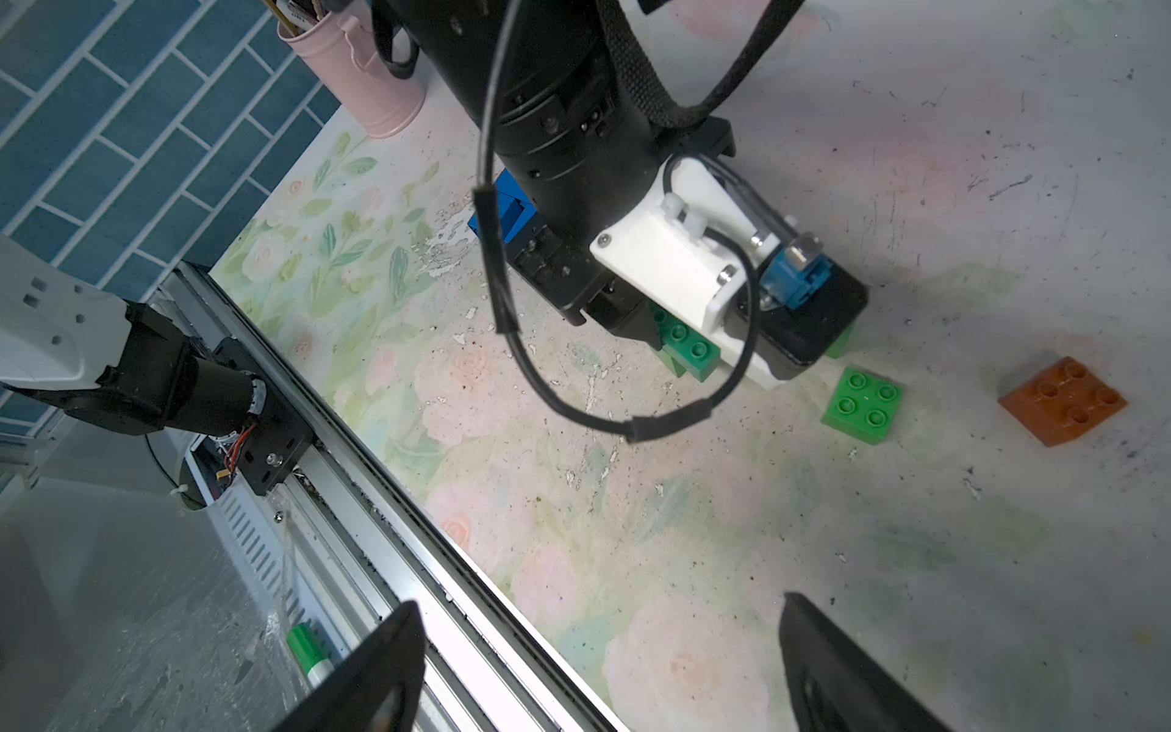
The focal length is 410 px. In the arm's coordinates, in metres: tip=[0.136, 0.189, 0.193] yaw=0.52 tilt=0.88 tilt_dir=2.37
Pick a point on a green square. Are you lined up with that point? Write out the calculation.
Green square: at (862, 406)
Spot straight below the gripper: (685, 574)
Offset right in the image ≈ 0.110 m
Offset up in the image ≈ 0.087 m
Image right, in the arm's axes = (cos(yaw), sin(yaw)) = (cos(0.52), sin(0.52)) = (0.868, 0.497)
Image up, in the arm's axes = (-sin(yaw), cos(yaw)) = (-0.497, 0.868)
Move = offset right × image right + offset up × image up = 0.110 × (0.868, 0.497) + 0.087 × (-0.497, 0.868) = (0.052, 0.130) m
New position = tip + move = (0.136, 0.189) + (0.052, 0.130) = (0.188, 0.319) m
Length of the move = √(0.052² + 0.130²) = 0.140 m
Lined up (within 0.02 m)? 0.140 ≥ 0.02, so no
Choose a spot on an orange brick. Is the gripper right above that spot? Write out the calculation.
Orange brick: at (1062, 400)
Spot straight below the gripper: (685, 574)
Offset right in the image ≈ 0.199 m
Offset up in the image ≈ 0.082 m
Image right, in the arm's axes = (cos(yaw), sin(yaw)) = (cos(0.52), sin(0.52)) = (0.868, 0.497)
Image up, in the arm's axes = (-sin(yaw), cos(yaw)) = (-0.497, 0.868)
Move = offset right × image right + offset up × image up = 0.199 × (0.868, 0.497) + 0.082 × (-0.497, 0.868) = (0.132, 0.170) m
New position = tip + move = (0.136, 0.189) + (0.132, 0.170) = (0.268, 0.359) m
Length of the move = √(0.132² + 0.170²) = 0.215 m
Lined up (within 0.02 m)? 0.215 ≥ 0.02, so no
